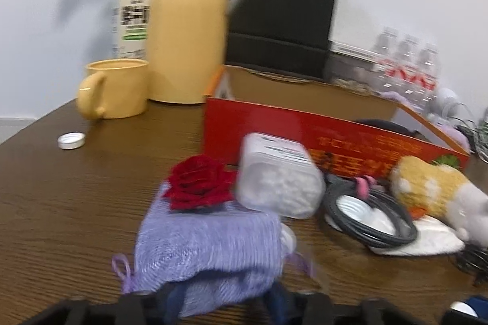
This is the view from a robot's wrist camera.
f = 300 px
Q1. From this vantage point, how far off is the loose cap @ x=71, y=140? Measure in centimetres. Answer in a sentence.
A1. The loose cap @ x=71, y=140 is at a depth of 31.5 cm.

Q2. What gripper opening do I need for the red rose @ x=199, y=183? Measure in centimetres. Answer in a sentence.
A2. For the red rose @ x=199, y=183, the width is 5.2 cm.

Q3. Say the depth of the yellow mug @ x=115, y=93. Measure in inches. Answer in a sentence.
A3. The yellow mug @ x=115, y=93 has a depth from the camera of 15.0 in.

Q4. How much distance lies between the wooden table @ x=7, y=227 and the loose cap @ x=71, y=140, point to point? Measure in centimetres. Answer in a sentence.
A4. The wooden table @ x=7, y=227 and the loose cap @ x=71, y=140 sit about 15.1 cm from each other.

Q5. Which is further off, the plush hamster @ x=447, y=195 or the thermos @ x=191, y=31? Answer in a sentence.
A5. In this photo, of the plush hamster @ x=447, y=195 and the thermos @ x=191, y=31, the more distant one is the thermos.

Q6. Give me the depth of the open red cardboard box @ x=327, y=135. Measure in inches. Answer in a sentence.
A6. From the viewpoint of this photo, the open red cardboard box @ x=327, y=135 is 11.1 in away.

